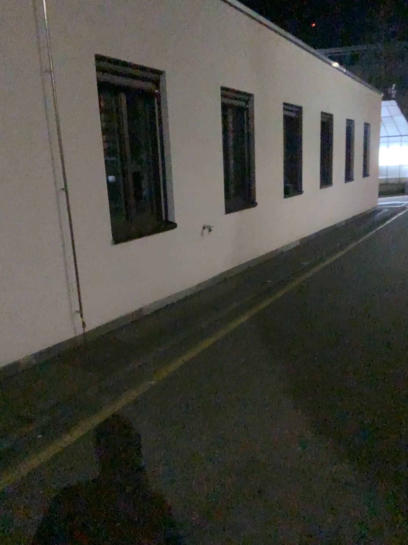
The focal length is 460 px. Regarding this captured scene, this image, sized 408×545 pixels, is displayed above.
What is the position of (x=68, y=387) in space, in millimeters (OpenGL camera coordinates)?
(-1007, -851, -3456)

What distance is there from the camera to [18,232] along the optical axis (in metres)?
3.58

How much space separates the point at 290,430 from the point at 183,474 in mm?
724

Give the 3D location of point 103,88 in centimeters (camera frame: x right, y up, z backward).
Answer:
(-99, 181, -452)

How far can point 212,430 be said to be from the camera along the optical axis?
9.35 feet

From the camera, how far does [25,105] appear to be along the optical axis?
3506 mm

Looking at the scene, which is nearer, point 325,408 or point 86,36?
point 325,408

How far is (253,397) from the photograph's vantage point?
3236mm

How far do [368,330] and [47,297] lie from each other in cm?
294

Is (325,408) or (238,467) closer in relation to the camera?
(238,467)

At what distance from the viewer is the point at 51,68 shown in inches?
146

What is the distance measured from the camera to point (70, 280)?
4.11 meters

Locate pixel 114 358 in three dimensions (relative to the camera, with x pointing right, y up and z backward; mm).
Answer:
(-768, -737, -3979)

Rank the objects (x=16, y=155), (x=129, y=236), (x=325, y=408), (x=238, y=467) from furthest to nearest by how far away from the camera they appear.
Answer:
1. (x=129, y=236)
2. (x=16, y=155)
3. (x=325, y=408)
4. (x=238, y=467)

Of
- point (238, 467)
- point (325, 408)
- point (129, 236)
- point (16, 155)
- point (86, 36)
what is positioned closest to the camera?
point (238, 467)

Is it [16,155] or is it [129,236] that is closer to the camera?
[16,155]

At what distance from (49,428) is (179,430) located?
0.83m

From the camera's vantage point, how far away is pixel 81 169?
13.5ft

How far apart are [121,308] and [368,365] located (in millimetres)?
2443

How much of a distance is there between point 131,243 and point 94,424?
2.25 meters

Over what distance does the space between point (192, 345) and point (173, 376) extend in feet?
2.13

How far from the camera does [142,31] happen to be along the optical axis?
15.7ft

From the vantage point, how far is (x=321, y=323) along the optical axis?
15.3 ft
